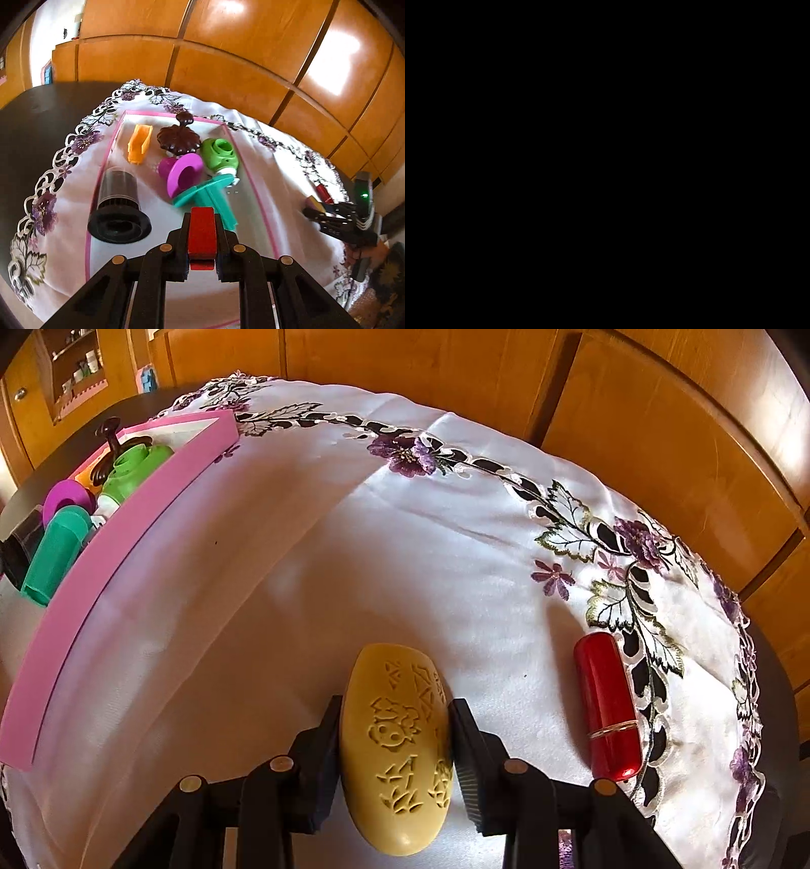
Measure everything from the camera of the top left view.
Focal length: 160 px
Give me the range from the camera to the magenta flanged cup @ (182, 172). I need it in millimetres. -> 176 mm
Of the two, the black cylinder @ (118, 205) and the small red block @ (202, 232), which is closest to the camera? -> The small red block
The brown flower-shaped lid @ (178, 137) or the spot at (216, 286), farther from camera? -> The brown flower-shaped lid @ (178, 137)
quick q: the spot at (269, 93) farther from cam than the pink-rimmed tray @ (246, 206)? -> Yes
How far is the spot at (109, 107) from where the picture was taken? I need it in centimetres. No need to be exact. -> 27 cm
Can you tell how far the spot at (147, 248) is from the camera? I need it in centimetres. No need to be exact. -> 14 cm
